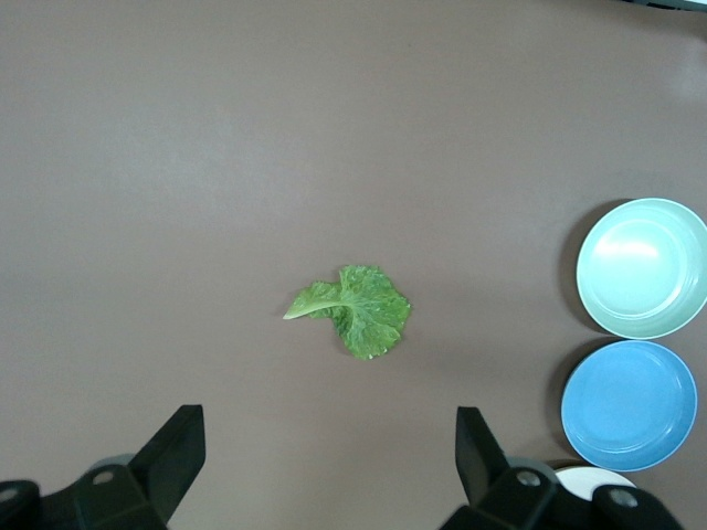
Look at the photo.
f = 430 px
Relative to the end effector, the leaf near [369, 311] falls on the right.
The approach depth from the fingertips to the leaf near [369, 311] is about 432 mm.
